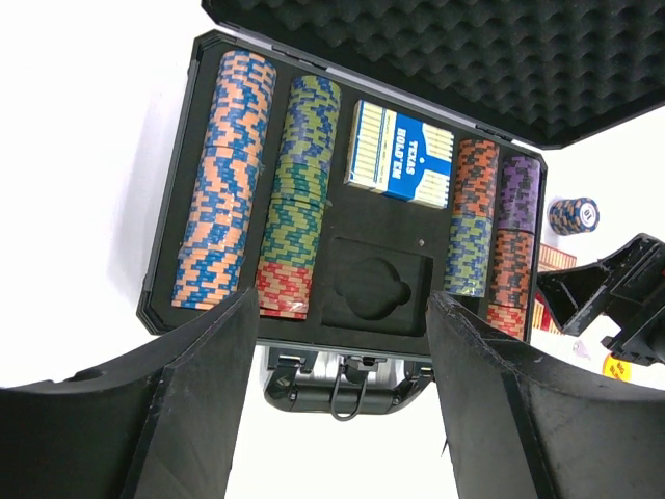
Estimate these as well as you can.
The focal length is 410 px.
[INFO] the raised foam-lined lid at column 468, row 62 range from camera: 309 millimeters
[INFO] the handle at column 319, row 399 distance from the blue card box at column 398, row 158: 201 millimeters
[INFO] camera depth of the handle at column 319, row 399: 323 millimeters
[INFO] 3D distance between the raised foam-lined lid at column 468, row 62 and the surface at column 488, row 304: 200 millimeters
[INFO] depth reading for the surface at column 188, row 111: 267 millimeters
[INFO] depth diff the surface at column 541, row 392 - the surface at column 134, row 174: -235 millimeters
